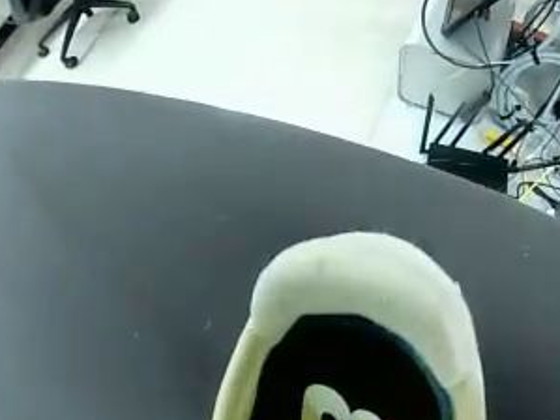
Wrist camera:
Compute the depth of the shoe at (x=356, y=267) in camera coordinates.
Maybe 3.8 inches.
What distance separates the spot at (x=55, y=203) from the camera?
The camera is 10.2 inches from the spot at (x=55, y=203).
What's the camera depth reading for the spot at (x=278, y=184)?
About 8.5 inches.
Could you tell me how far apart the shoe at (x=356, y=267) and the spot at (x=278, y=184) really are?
The distance is about 4.9 inches.
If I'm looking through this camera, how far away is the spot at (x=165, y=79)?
55.9 inches from the camera.
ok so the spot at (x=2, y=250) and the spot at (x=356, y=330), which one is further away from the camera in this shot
The spot at (x=2, y=250) is further.
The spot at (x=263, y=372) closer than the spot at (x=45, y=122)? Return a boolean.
True
